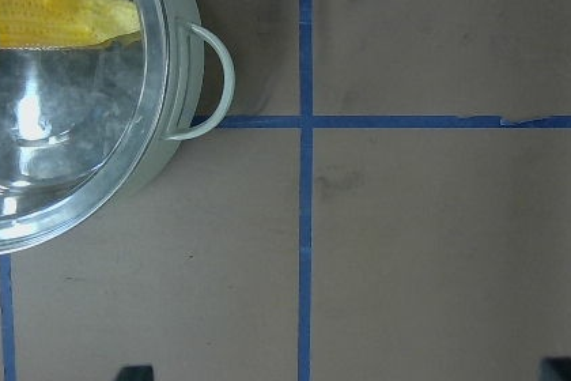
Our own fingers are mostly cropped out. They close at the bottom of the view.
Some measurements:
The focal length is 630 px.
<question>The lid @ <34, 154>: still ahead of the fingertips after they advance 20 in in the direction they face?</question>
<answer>no</answer>
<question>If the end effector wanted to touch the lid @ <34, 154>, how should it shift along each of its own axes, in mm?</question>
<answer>The gripper should go 181 mm left, 27 mm up and 251 mm forward.</answer>
